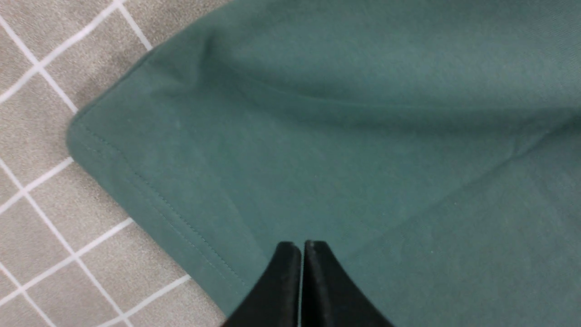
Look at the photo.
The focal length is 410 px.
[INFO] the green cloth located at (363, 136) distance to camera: 0.168 m
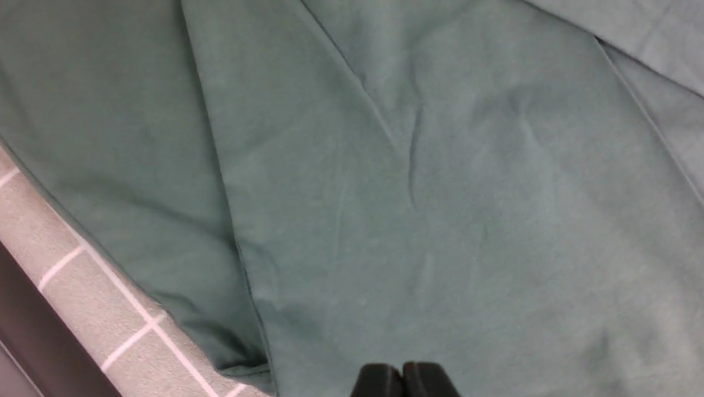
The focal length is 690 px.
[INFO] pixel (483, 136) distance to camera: 0.312 m
